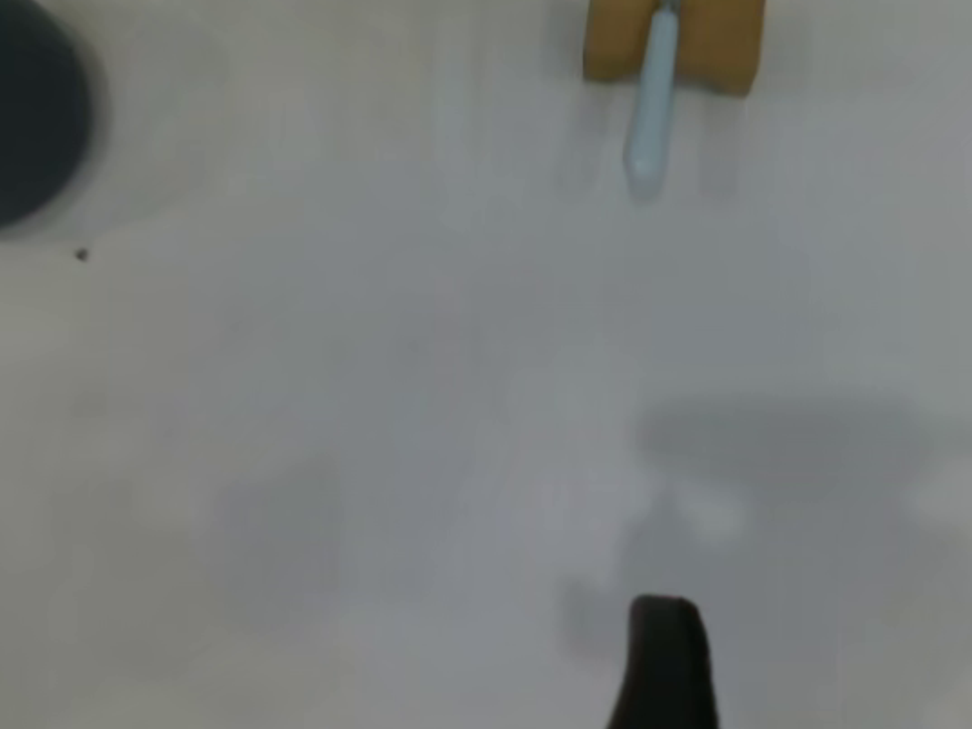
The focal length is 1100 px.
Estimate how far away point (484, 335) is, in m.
0.408
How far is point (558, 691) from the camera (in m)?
0.393
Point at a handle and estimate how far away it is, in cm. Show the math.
Location: (647, 154)
Edge pixels: (641, 198), (662, 11)
Size in the image = √((662 − 641)² + (198 − 11)²) = 188 px
Physical size ≈ 6.6 cm
Depth = focal length × physical size ÷ size in the image = 1100 × 6.6 ÷ 188 = 38.6 cm
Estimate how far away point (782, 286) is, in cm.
40.5
